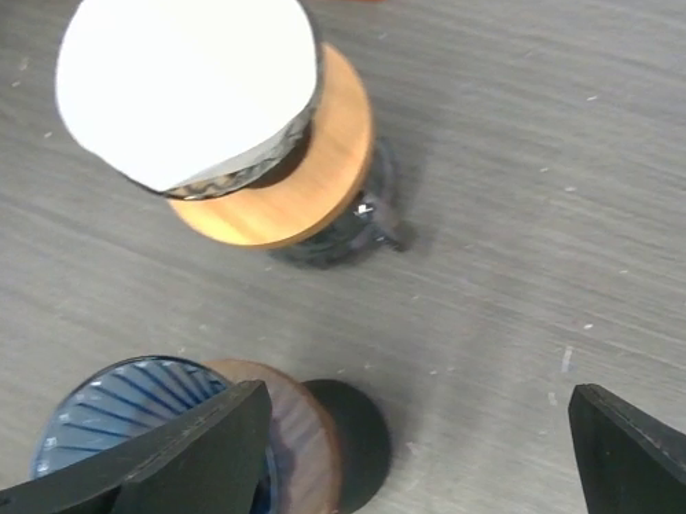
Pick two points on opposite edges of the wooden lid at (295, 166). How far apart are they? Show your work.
Real size ~ 10.6 cm
Edge pixels: (221, 241), (367, 95)
Apparent size = sqrt((367 - 221)**2 + (241 - 95)**2) = 206 px
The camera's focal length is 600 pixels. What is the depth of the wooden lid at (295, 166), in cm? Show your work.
Depth = focal length * real size / apparent size = 600 * 10.6 / 206 = 30.9 cm
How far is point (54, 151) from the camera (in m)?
0.457
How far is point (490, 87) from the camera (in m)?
0.406
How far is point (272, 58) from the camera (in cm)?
23.4
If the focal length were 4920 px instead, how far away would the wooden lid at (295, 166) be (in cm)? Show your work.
Depth = focal length * real size / apparent size = 4920 * 10.6 / 206 = 253.2 cm
